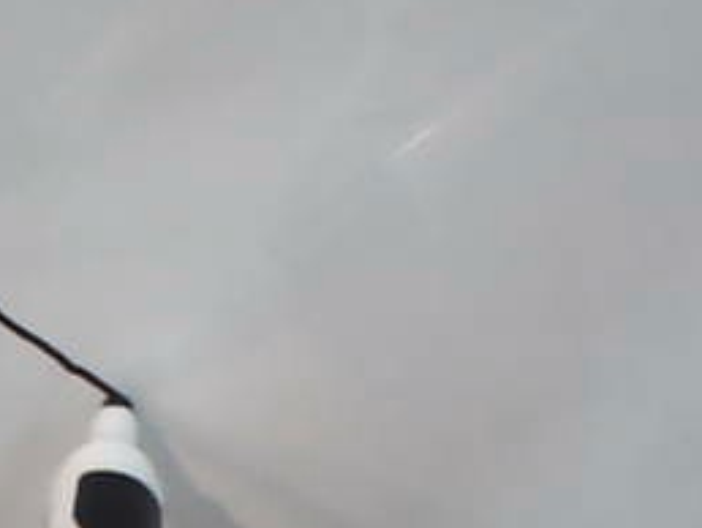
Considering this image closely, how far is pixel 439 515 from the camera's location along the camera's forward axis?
0.561 feet

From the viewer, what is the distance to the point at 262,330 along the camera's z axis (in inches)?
6.69

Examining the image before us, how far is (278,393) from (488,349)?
33 millimetres

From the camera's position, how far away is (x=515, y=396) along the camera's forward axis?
15.7 cm

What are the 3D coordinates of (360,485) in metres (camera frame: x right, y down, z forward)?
(0.001, 0.031, 0.174)

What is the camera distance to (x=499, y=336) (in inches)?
6.07

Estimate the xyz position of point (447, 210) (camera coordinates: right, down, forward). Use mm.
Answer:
(11, -6, 151)

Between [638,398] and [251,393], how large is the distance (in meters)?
0.053

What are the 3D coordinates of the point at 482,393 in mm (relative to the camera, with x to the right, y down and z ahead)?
(16, 16, 159)

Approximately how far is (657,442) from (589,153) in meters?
0.036

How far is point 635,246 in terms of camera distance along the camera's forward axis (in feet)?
0.471

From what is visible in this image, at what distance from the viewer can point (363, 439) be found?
170 millimetres

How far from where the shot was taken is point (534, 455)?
0.160 metres

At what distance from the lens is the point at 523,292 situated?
15.1 centimetres

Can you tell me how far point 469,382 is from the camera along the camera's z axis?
159mm
